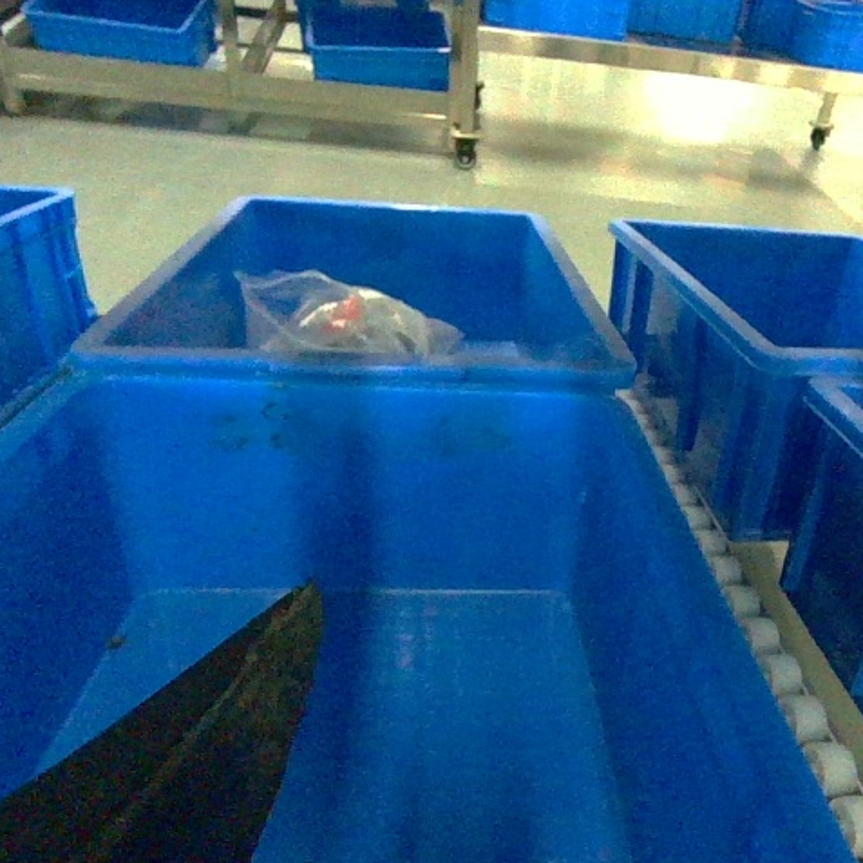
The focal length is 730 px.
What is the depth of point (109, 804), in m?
0.064
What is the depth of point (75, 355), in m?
0.415
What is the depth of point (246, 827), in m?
0.084
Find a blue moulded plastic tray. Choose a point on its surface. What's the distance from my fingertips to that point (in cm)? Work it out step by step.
Where the fingertips would meet: at (603, 613), depth ≈ 10.1 cm
Blue moulded plastic tray: at (174, 324), depth ≈ 56.3 cm
Forward = object depth - fingertip depth = 56.3 - 10.1 = 46.2 cm
Right of the fingertips ≈ -29.3 cm
Down from the fingertips ≈ -12.0 cm
Straight-line distance = sqrt(forward^2 + right^2 + down^2) = sqrt(46.2^2 + (-29.3)^2 + (-12.0)^2) = 56.0 cm
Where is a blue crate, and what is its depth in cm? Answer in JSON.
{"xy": [730, 315], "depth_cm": 57.0}
